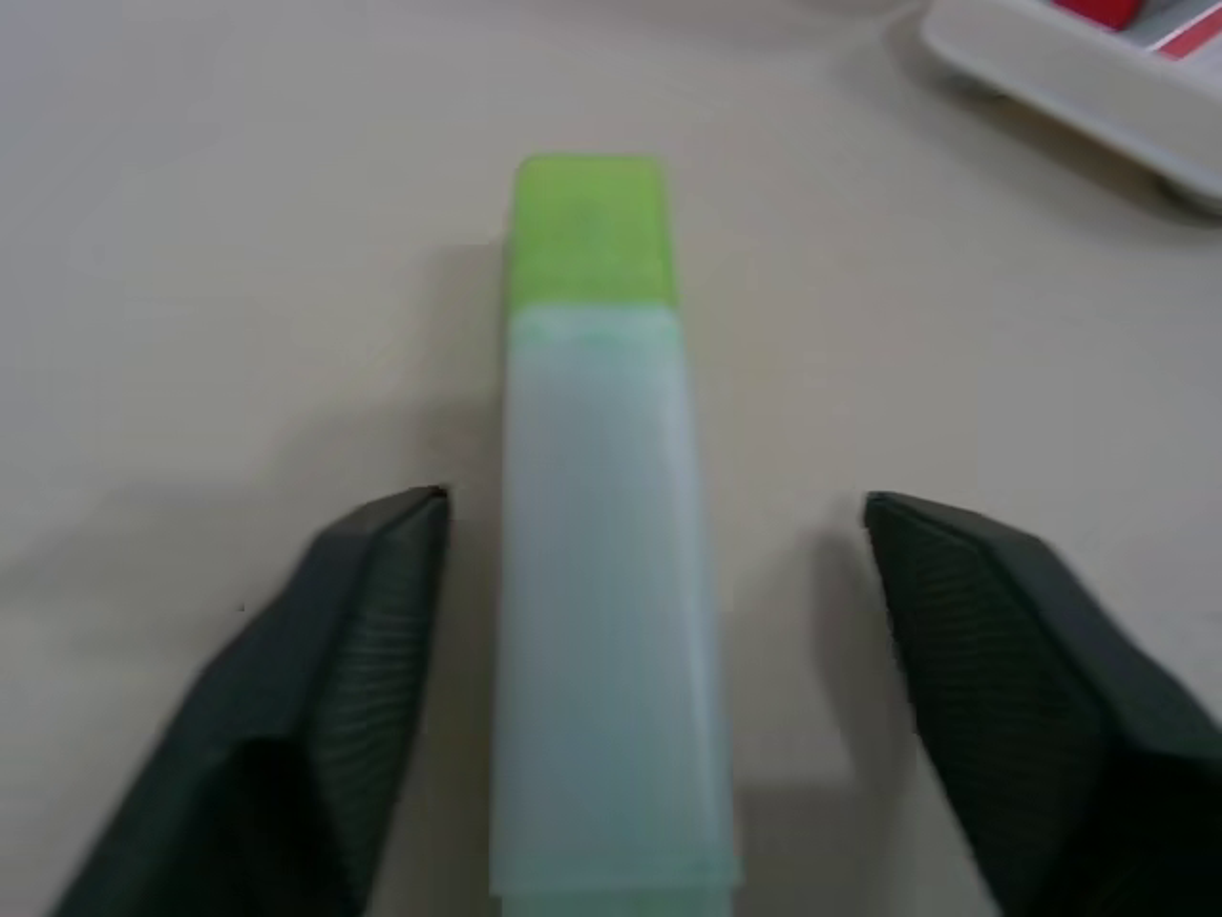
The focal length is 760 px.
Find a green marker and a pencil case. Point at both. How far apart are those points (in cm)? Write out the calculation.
Green marker: at (606, 575), depth ~ 8.2 cm
Pencil case: at (1070, 86), depth ~ 14.6 cm
Gap across the image ~ 12.6 cm
Depth gap = 14.6 - 8.2 = 6.4 cm
Distance = sqrt(gap across the image**2 + depth gap**2) = sqrt(12.6**2 + 6.4**2) = 14.1 cm
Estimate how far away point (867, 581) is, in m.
0.102
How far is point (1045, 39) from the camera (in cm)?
14.6
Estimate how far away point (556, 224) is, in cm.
10.5
